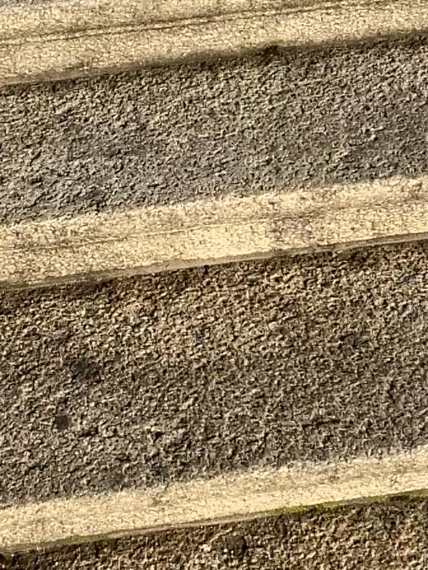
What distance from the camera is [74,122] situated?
1.44 metres

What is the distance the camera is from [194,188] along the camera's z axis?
1.32 metres

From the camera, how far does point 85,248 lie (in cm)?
133

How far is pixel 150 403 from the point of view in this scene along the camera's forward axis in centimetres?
124

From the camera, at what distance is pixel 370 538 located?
1275mm

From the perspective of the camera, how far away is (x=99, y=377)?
127 cm

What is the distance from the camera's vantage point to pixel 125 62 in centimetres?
151

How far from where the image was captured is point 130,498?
1157 millimetres

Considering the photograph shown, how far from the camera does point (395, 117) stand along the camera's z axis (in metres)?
1.45
